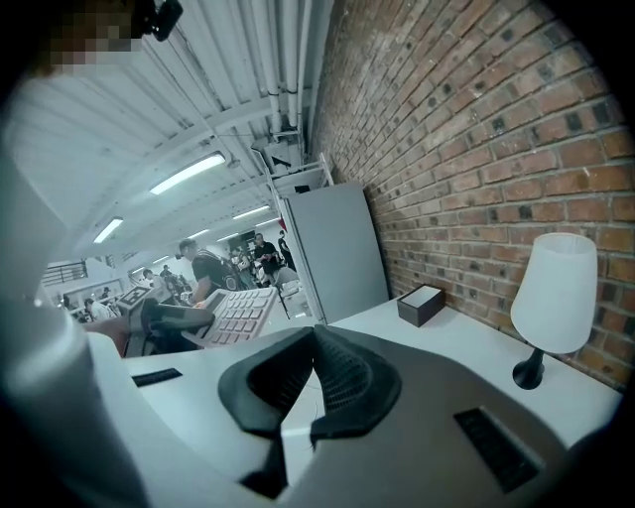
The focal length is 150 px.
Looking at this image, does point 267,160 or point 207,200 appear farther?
point 207,200

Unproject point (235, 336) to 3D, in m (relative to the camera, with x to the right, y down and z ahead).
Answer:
(-0.116, 0.124, 0.185)

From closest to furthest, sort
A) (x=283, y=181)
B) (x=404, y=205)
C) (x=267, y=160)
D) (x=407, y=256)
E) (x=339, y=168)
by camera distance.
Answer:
(x=404, y=205) < (x=407, y=256) < (x=339, y=168) < (x=283, y=181) < (x=267, y=160)

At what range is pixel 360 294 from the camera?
3.188 ft

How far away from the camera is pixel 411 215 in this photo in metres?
0.660

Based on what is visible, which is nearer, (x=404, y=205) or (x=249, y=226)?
(x=404, y=205)

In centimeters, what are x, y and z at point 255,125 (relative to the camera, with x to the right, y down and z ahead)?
(-82.4, -171.2, 160.4)

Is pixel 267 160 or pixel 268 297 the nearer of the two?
pixel 268 297

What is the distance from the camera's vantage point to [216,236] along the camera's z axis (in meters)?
3.319

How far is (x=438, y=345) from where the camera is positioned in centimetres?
39.3

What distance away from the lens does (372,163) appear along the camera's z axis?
0.802 m

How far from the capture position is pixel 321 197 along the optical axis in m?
0.894

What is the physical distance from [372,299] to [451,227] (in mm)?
694

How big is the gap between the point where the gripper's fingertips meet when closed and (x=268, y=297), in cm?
15.4

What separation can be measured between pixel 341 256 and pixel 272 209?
114.36 inches

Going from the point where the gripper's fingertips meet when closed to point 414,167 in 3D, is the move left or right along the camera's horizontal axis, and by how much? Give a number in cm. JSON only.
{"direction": "right", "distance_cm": 42.9}

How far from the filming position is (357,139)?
839 millimetres

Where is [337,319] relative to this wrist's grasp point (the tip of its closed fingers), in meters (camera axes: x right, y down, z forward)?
(0.156, 0.419, 0.862)

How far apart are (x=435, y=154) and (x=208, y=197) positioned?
3.943m

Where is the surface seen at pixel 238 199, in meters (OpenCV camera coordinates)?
(-1.826, -1.210, 3.208)

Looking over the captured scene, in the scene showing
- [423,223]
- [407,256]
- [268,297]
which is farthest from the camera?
[407,256]

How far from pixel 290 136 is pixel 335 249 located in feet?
5.787

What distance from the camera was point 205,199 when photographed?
2.915 meters

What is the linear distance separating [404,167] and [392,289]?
2.766 feet

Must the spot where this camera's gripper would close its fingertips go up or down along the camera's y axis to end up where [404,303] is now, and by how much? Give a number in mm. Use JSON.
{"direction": "down", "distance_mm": 176}

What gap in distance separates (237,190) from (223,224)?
35.84 inches

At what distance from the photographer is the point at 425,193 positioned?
1.734 feet
